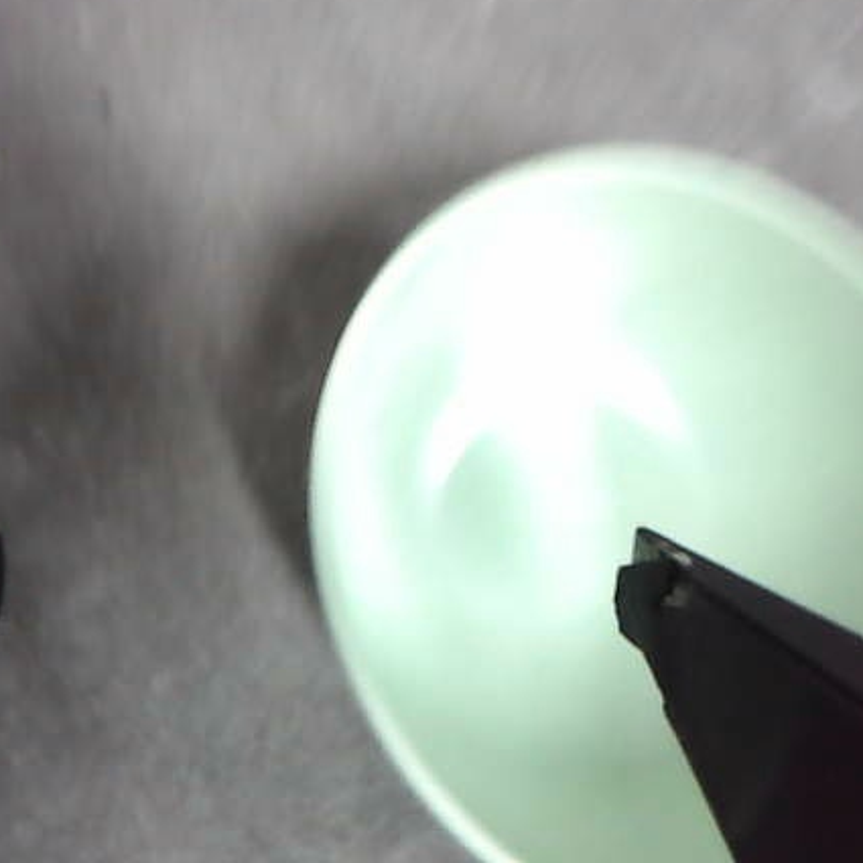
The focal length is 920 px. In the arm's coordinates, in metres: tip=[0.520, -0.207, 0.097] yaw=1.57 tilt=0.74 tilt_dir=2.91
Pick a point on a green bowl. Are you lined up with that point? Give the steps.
Green bowl: at (628, 500)
Spot straight below the gripper: (247, 622)
Error right in the image ≈ 0.097 m
Error up in the image ≈ 0.032 m
Image right, in the arm's axes = (cos(yaw), sin(yaw)) = (cos(1.57), sin(1.57)) = (0.001, 1.000)
Image up, in the arm's axes = (-sin(yaw), cos(yaw)) = (-1.000, 0.001)
Move = error right × image right + error up × image up = 0.097 × (0.001, 1.000) + 0.032 × (-1.000, 0.001) = (-0.032, 0.097) m
New position = tip + move = (0.520, -0.207) + (-0.032, 0.097) = (0.488, -0.110) m
Distance to move = √((-0.032)² + 0.097²) = 0.102 m
Lined up (within 0.02 m)? 0.102 ≥ 0.02, so no
